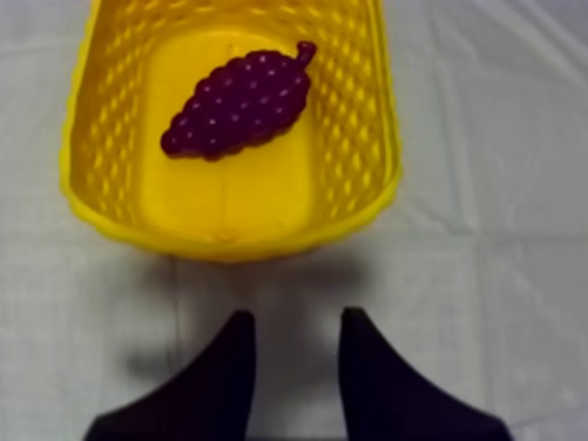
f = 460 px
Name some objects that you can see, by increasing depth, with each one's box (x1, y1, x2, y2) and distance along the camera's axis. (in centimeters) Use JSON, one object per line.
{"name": "purple toy grapes", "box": [161, 42, 317, 160], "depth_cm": 29.3}
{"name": "yellow plastic basket", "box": [60, 0, 400, 262], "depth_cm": 32.0}

